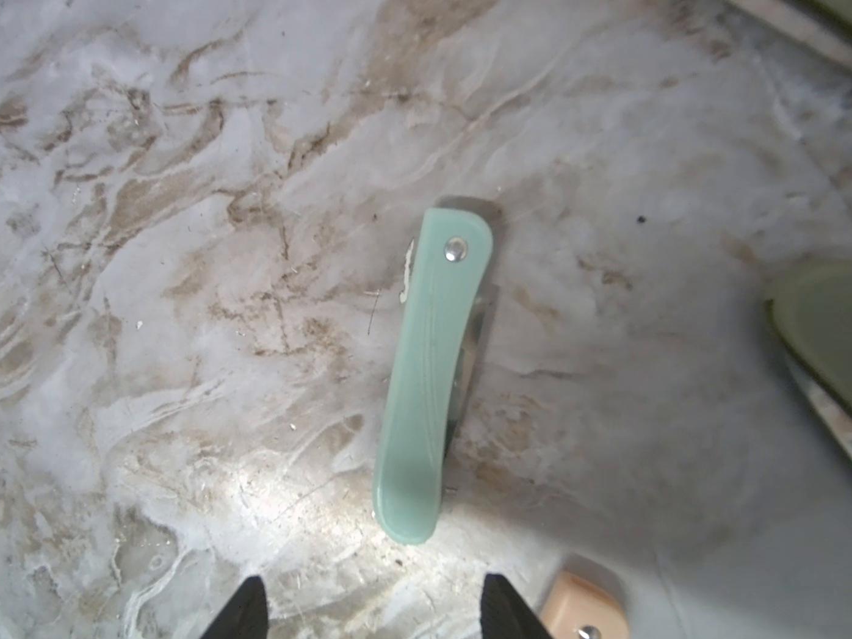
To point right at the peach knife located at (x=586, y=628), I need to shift six centimetres to the right and three centimetres down.
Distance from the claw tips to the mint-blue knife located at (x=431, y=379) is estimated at six centimetres.
